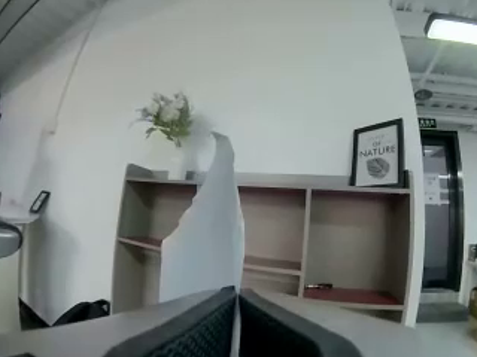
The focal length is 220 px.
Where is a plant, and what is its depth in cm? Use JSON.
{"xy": [167, 115], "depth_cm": 75.7}
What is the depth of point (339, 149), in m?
0.71
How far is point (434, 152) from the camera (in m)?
2.89
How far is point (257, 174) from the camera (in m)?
0.78
